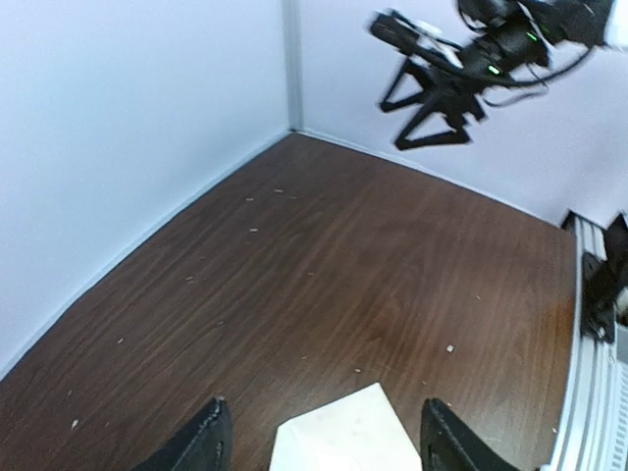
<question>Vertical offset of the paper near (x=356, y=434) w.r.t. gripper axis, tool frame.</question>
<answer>Down by 9.2 inches</answer>
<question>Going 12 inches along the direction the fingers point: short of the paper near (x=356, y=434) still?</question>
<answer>No</answer>
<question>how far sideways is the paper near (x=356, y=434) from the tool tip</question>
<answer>Right by 1.4 inches</answer>
